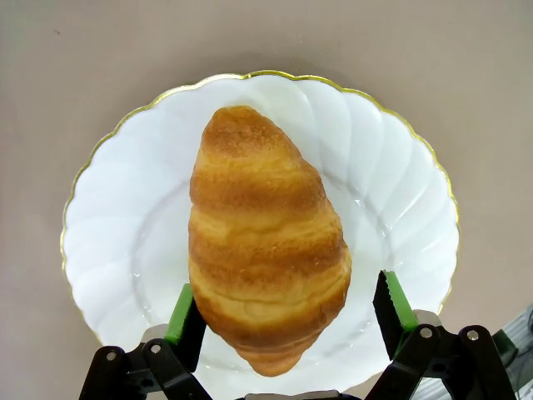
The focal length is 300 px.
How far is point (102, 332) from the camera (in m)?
0.159
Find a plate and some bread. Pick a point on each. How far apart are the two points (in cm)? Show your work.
Plate: at (387, 187), depth ≈ 13.3 cm
Bread: at (271, 262), depth ≈ 10.3 cm
Difference in the image plane ≈ 6.1 cm
Depth difference = 13.3 - 10.3 = 3.0 cm
Straight-line distance = √(difference in the image plane² + depth difference²) = √(6.1² + 3.0²) = 6.8 cm
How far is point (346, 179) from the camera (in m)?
0.131
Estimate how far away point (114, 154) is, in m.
0.117
